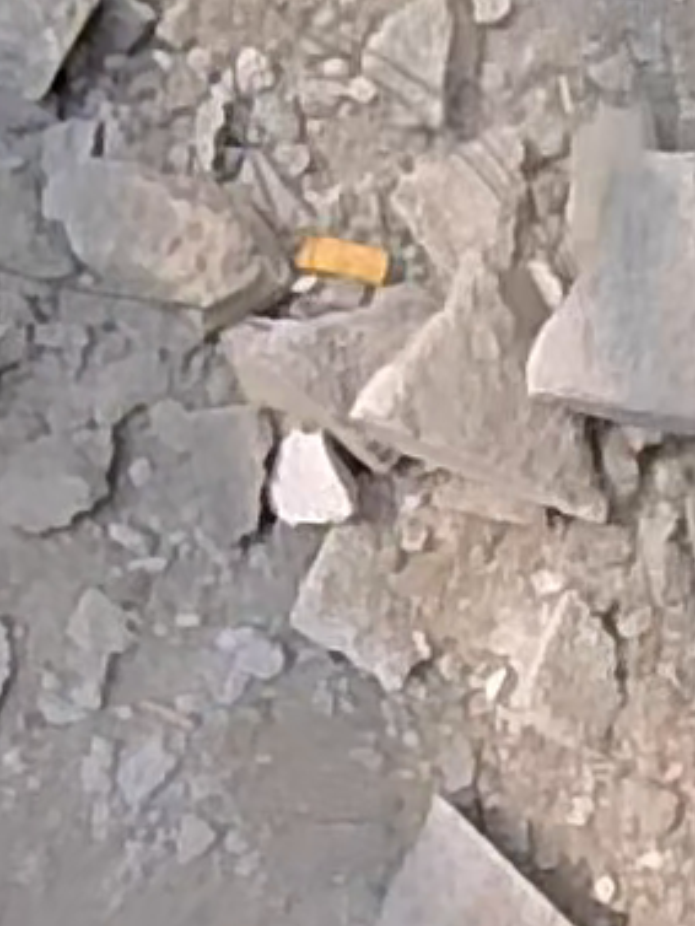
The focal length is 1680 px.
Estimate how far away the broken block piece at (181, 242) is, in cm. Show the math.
Opposite edges: (42, 196), (288, 283)
Actual size: about 7.5 cm
Size in the image = sqrt((288 - 42)^2 + (283 - 196)^2) = 261 px
Depth = focal length * actual size / size in the image = 1680 * 7.5 / 261 = 48.3 cm
